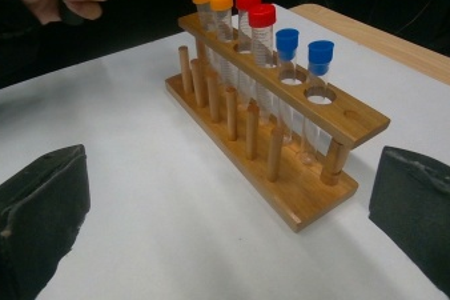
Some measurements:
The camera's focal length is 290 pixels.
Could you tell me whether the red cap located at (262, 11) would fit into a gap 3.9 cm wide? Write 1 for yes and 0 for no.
1

